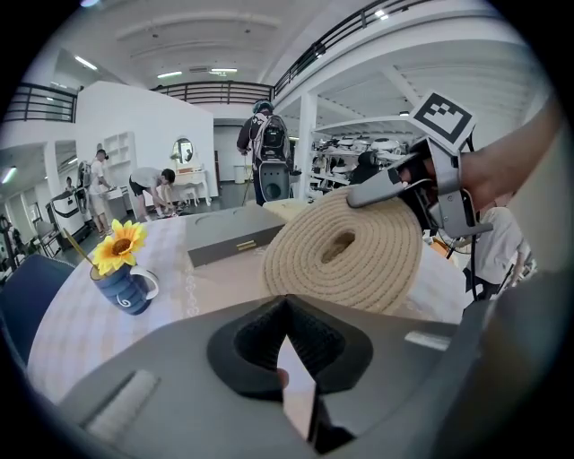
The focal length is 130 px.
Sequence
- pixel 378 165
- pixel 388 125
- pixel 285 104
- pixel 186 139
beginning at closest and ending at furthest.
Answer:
pixel 378 165
pixel 388 125
pixel 186 139
pixel 285 104

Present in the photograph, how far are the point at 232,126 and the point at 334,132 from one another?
3989mm

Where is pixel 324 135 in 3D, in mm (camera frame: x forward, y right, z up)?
(2394, 769, 1892)

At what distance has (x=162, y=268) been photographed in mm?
227

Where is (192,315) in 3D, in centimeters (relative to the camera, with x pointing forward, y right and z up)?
(15.8, -14.2, -13.2)

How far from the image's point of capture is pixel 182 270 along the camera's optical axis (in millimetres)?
233

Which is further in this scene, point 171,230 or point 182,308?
point 171,230

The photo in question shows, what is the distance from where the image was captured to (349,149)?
1675mm

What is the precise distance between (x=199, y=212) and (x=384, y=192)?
2.874 metres

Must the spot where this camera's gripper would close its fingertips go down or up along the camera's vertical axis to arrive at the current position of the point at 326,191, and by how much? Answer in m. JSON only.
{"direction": "up", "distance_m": 0.512}

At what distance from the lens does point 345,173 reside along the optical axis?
2011mm

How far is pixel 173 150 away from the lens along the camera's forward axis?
2.144m

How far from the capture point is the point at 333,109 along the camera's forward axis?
2.719 m

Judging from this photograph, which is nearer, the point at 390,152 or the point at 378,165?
the point at 378,165

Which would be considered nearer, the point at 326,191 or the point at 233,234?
the point at 233,234

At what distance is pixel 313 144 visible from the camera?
7.834 ft

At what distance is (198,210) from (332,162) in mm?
2968

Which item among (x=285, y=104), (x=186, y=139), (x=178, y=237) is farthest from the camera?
(x=285, y=104)

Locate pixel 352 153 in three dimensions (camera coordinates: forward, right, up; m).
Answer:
(1.545, 0.874, 0.983)

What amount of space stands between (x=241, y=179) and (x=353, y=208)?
561.9 cm

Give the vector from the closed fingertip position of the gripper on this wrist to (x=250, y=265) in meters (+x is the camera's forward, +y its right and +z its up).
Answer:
(0.157, -0.082, -0.024)

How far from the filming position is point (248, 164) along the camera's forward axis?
491.0 cm

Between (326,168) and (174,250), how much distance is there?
9.368 ft

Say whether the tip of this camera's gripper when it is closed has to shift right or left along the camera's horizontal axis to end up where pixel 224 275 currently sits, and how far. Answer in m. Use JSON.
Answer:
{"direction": "left", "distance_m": 0.126}

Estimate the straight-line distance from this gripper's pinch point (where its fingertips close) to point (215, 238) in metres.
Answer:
0.225

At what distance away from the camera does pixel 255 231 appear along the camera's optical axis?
11.84 inches

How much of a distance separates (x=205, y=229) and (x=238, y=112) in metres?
4.996
